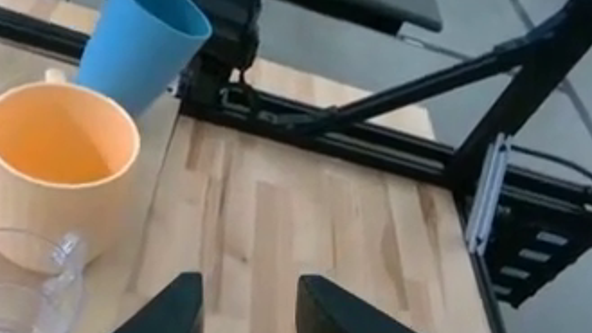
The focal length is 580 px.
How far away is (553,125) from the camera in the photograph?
2.829 meters

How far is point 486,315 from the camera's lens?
0.685 meters

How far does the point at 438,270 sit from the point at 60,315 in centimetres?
50.3

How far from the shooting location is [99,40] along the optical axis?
412mm

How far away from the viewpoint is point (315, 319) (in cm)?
9.3

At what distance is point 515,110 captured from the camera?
2.425ft

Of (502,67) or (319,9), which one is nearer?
(502,67)

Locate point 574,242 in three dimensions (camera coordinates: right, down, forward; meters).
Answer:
(0.387, 0.109, 0.890)

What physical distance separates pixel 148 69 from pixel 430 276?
43.1 centimetres

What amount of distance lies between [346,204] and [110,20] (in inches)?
16.14

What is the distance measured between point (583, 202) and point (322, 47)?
1580 mm

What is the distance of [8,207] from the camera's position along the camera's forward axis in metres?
0.296

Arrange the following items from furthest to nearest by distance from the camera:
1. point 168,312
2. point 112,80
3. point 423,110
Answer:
point 423,110 → point 112,80 → point 168,312

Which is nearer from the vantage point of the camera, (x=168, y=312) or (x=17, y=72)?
(x=168, y=312)

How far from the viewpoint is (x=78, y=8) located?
81.1cm

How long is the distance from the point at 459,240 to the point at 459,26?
96.17 inches

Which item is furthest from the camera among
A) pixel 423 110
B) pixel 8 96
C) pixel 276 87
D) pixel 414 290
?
pixel 423 110

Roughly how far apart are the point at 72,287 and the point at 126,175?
0.219 ft

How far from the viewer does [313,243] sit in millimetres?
662

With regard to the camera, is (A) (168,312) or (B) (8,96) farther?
(B) (8,96)

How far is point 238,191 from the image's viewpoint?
675 millimetres

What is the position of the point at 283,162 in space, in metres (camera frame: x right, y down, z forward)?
(-0.019, -0.004, 0.744)

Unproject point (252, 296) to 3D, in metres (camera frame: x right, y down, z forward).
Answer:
(-0.044, 0.129, 0.577)
